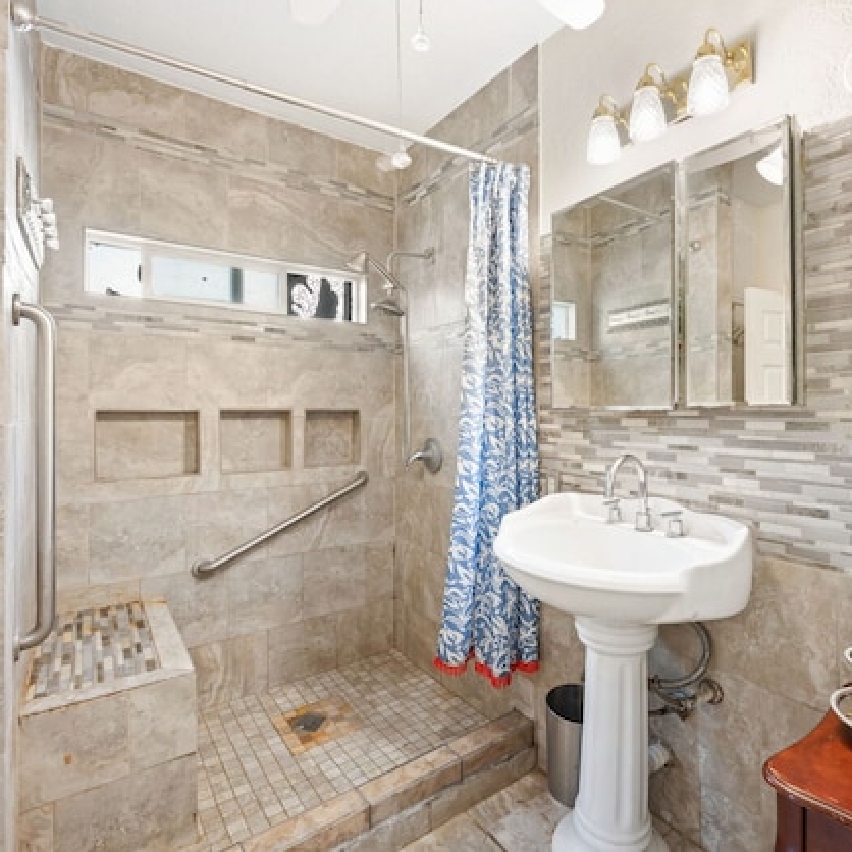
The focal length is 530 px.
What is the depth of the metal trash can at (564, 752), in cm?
171.6
